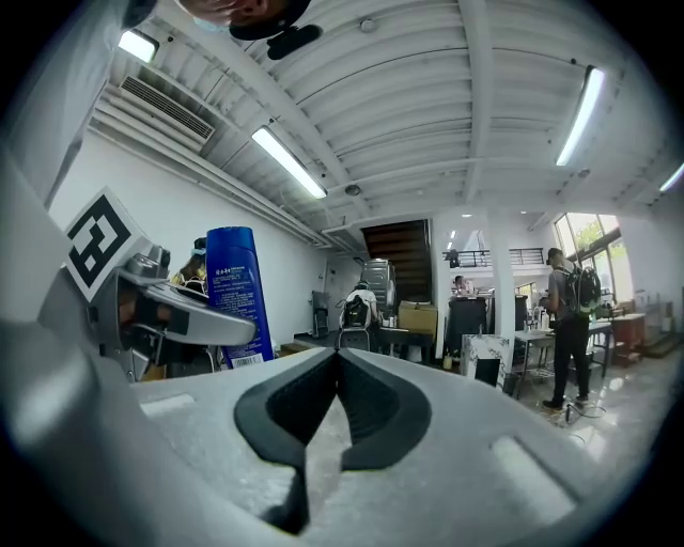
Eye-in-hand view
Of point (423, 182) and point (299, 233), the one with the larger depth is point (299, 233).
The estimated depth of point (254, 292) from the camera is 15 centimetres.
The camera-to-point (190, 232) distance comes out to 178 centimetres.
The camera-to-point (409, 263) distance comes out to 349 centimetres.
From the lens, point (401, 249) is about 340 centimetres away.
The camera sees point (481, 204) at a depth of 192 centimetres.
